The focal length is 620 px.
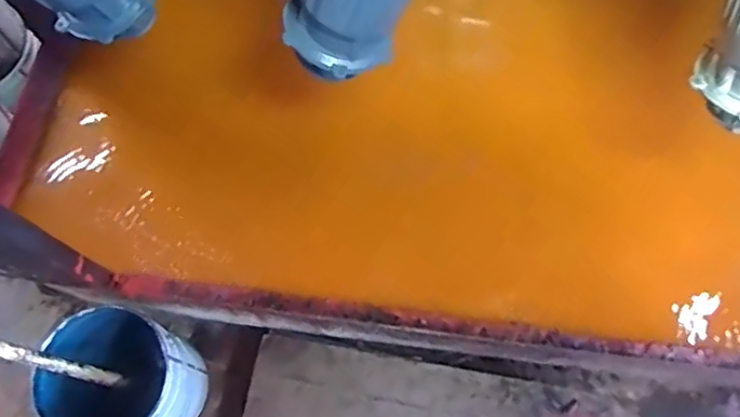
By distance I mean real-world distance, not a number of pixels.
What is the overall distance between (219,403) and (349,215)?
68.5 cm

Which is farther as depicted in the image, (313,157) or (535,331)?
(313,157)

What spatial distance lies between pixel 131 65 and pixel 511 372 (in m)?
1.186

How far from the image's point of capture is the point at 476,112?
51.05 inches

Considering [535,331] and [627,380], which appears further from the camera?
[627,380]

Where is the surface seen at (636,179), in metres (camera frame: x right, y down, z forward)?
(0.533, -0.058, 1.247)

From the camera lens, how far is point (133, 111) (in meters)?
1.276

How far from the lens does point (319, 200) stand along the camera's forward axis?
1266 mm

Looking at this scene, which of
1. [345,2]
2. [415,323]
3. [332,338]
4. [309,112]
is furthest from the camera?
[332,338]

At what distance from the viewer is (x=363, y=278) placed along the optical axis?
127.2 cm

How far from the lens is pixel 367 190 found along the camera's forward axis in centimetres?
127.4

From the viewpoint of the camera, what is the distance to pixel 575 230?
4.100 ft

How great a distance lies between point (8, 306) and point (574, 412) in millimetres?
1487

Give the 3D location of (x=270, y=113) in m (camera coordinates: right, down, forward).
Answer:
(-0.199, -0.190, 1.244)

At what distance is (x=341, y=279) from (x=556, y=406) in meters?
0.644

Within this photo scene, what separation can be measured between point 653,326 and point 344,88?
29.10 inches

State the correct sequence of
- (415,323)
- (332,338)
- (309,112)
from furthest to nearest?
(332,338) → (309,112) → (415,323)

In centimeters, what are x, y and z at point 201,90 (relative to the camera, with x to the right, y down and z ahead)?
(-33.9, -23.8, 124.6)

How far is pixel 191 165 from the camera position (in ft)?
4.138

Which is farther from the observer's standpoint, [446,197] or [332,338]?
[332,338]

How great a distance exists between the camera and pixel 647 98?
1308mm

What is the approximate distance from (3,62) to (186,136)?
621 mm

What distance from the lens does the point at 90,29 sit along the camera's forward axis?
0.805 metres
